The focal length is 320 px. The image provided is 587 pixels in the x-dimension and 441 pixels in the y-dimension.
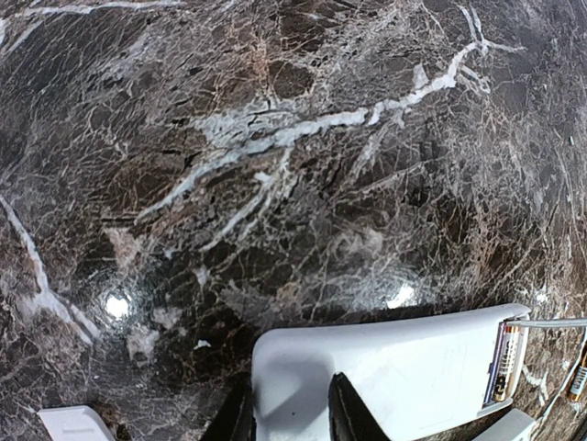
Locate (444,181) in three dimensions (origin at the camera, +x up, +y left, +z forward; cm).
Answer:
(1.7, -6.8, 12.2)

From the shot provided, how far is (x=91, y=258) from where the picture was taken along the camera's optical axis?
0.319ft

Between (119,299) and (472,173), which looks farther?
(472,173)

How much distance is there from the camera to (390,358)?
9.8 cm

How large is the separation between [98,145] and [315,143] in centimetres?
7.9

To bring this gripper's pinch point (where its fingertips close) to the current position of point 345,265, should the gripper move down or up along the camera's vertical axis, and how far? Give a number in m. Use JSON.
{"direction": "up", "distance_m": 0.038}

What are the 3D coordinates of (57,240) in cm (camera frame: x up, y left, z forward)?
(-0.7, 8.4, 9.5)

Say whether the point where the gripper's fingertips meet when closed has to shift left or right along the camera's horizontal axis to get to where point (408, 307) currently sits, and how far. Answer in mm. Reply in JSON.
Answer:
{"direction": "right", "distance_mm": 48}

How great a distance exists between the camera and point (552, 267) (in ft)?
0.454

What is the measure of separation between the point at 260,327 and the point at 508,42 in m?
0.204

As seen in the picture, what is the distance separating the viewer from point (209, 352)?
10.5 cm

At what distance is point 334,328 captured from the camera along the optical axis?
0.340 feet

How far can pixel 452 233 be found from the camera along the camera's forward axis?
12.3cm

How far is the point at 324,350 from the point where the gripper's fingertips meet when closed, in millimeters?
16

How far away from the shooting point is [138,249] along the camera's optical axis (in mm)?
101

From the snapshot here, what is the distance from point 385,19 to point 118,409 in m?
0.201

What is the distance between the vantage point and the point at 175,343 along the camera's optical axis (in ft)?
0.337

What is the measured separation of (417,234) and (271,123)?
0.072 m

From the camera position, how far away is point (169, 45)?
10.2cm

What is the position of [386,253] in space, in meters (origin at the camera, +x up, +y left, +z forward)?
(-0.012, -0.039, 0.117)

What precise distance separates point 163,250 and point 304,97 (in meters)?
0.075

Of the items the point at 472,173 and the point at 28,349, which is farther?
the point at 472,173

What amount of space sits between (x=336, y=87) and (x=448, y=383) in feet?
0.412

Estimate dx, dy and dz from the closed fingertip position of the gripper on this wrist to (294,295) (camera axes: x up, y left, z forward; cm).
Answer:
(2.8, -0.1, 1.8)
